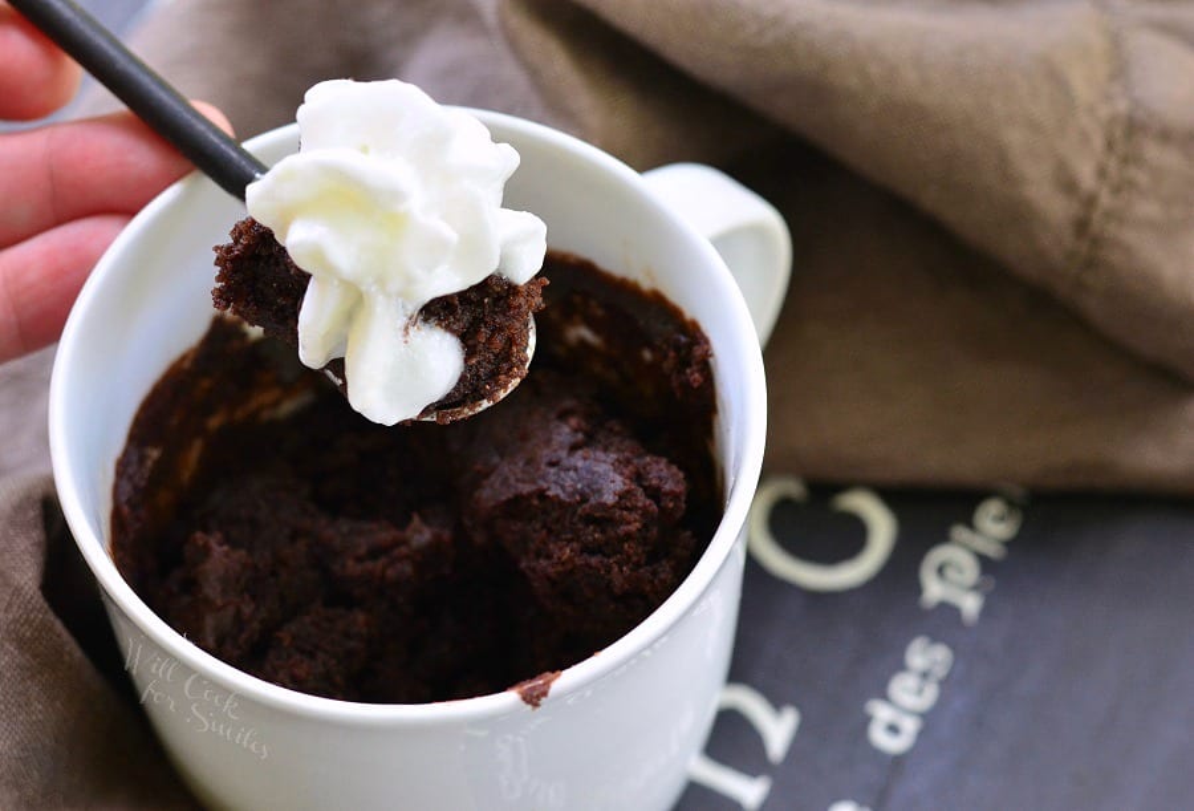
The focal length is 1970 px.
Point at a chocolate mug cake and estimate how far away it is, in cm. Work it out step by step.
Location: (425, 507)
Opposite edges: (117, 555), (711, 459)
Apparent size = sqrt((711 - 117)^2 + (555 - 459)^2) = 602 px
Physical size: about 7.9 cm
Depth = focal length * physical size / apparent size = 1970 * 7.9 / 602 = 25.9 cm
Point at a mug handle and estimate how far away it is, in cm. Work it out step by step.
Location: (732, 232)
Opposite edges: (678, 163), (783, 301)
Apparent size = sqrt((783 - 678)^2 + (301 - 163)^2) = 173 px
Physical size: about 2.3 cm
Depth = focal length * physical size / apparent size = 1970 * 2.3 / 173 = 26.2 cm
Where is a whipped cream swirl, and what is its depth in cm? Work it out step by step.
Location: (392, 234)
Opposite edges: (386, 82), (397, 420)
Apparent size = sqrt((397 - 386)^2 + (420 - 82)^2) = 338 px
Physical size: about 3.9 cm
Depth = focal length * physical size / apparent size = 1970 * 3.9 / 338 = 22.7 cm
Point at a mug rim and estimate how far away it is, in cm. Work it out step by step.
Location: (442, 708)
Opposite edges: (65, 516), (760, 447)
Apparent size = sqrt((760 - 65)^2 + (516 - 447)^2) = 698 px
Physical size: about 7.8 cm
Depth = focal length * physical size / apparent size = 1970 * 7.8 / 698 = 22.0 cm
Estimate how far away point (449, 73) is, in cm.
29.8
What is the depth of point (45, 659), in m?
0.25
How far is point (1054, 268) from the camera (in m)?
0.29
